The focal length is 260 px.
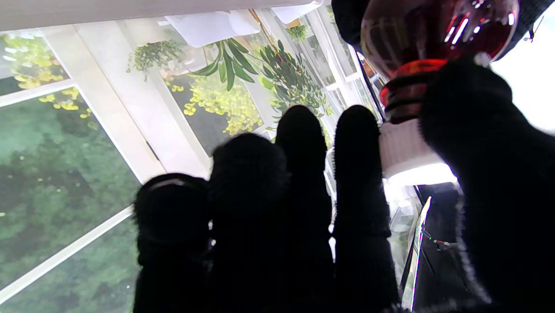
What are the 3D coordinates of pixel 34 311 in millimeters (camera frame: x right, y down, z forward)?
(-298, 189, 316)

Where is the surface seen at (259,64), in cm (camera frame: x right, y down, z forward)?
(-4.7, -24.9, 69.7)

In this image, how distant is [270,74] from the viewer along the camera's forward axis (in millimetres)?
722

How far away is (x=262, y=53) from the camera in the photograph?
2.347ft

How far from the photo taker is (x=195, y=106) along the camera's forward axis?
1.714 feet

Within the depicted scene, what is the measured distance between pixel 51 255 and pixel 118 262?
0.269ft

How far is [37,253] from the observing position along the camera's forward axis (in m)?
0.327

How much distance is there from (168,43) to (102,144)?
233 mm

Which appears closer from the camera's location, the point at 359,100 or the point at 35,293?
the point at 35,293

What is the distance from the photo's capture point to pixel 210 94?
550mm

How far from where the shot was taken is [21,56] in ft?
1.147

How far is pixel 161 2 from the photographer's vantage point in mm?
456

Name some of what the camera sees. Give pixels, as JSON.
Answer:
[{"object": "cap", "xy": [405, 151]}]

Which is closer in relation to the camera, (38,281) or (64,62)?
(38,281)

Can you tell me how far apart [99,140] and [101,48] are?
152 millimetres

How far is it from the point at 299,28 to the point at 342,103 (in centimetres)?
34.1

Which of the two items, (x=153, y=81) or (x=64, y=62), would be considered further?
(x=153, y=81)

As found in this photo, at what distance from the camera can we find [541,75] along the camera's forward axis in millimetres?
2071
